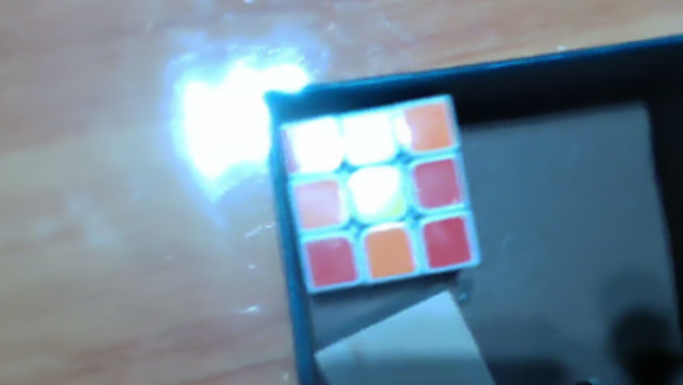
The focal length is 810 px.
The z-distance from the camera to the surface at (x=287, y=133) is 0.25 m.
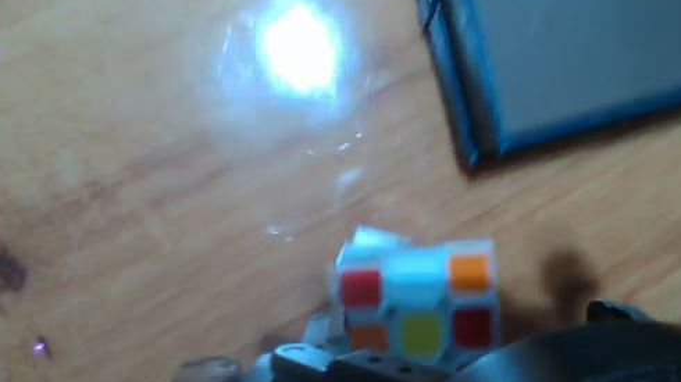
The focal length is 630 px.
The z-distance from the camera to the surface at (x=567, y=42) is 0.32 m.
